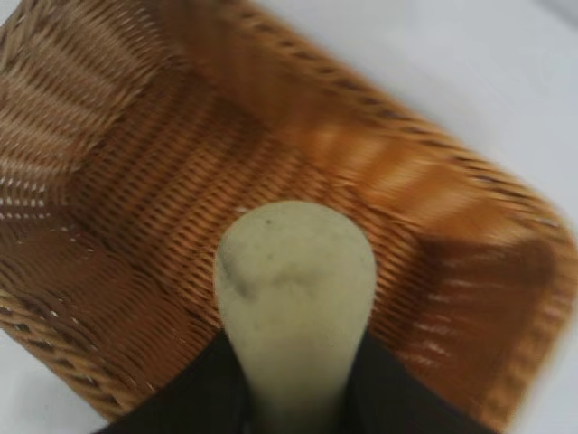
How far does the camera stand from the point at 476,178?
206 millimetres

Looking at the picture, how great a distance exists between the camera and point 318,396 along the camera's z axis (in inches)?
3.13

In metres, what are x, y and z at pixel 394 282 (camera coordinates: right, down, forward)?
(0.060, 0.044, 0.270)

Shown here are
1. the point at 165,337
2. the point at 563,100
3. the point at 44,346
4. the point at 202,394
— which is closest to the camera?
the point at 202,394

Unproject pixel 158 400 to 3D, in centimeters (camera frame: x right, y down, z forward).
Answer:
(-2.0, 3.0, 7.2)

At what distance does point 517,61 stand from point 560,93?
34mm

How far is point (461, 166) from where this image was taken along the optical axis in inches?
8.11

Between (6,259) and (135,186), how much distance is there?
0.081 meters

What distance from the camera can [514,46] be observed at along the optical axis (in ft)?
0.983

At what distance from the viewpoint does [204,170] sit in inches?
11.01

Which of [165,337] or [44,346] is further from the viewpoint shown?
[165,337]

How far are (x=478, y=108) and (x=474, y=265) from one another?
0.106 metres

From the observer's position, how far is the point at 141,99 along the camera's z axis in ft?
0.932

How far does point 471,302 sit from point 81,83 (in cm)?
23.8

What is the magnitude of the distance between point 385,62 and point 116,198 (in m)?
0.186

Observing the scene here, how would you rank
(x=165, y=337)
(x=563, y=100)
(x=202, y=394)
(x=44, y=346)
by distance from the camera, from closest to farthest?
1. (x=202, y=394)
2. (x=44, y=346)
3. (x=165, y=337)
4. (x=563, y=100)

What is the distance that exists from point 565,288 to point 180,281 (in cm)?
19.5

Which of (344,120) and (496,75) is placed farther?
(496,75)

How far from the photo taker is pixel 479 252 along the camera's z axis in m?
0.246

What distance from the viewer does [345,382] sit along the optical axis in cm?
8.0

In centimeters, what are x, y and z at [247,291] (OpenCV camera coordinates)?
(-0.7, 1.4, 7.6)

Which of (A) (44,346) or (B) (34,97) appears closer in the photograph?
(A) (44,346)

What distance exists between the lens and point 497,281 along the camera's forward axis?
0.230m
